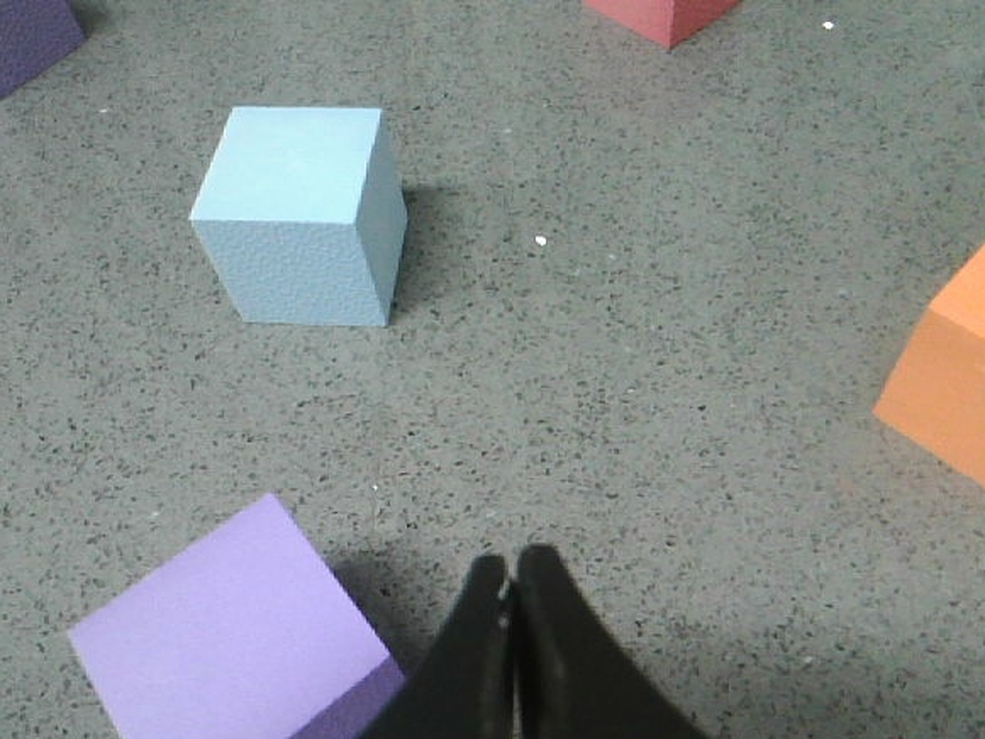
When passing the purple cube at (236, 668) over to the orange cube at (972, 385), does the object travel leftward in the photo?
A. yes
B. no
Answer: B. no
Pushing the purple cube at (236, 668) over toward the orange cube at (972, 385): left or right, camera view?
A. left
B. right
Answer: B. right
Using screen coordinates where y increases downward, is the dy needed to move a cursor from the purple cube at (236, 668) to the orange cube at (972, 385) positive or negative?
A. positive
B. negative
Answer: B. negative
